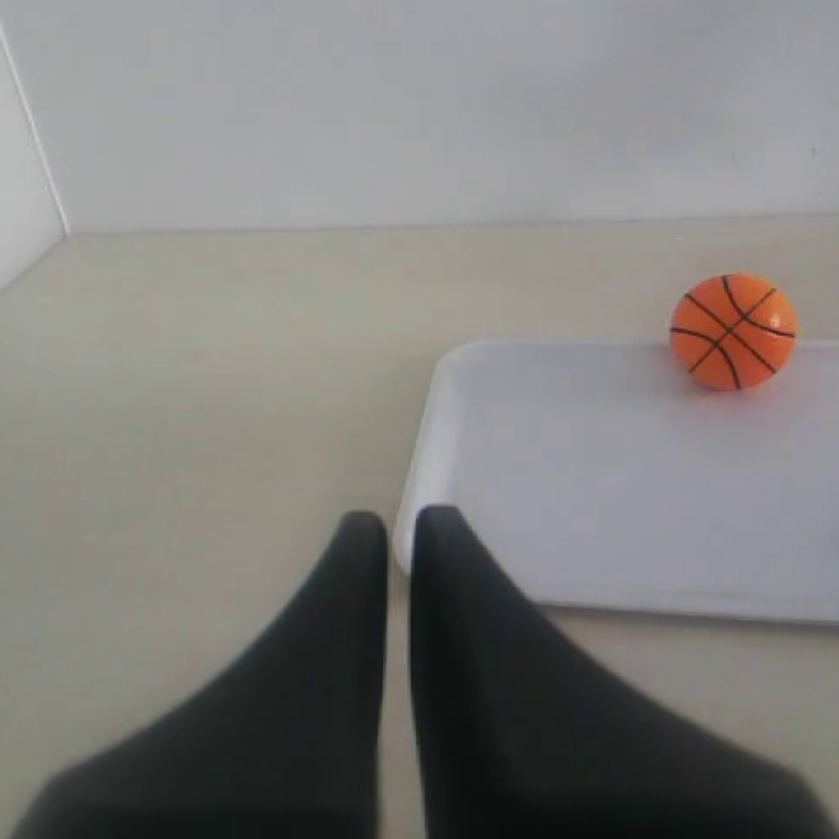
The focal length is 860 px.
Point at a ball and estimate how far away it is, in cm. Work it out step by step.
Position in the image: (734, 327)
Endpoints: (734, 273), (734, 388)
Apparent size = 388 − 273 = 115 px
Actual size ≈ 5.8 cm
Distance = focal length × actual size ÷ apparent size = 860 × 5.8 ÷ 115 = 43.4 cm
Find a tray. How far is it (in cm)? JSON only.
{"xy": [621, 488], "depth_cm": 39.1}
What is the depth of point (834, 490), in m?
0.377
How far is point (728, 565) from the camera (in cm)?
34.6
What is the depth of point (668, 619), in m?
0.328
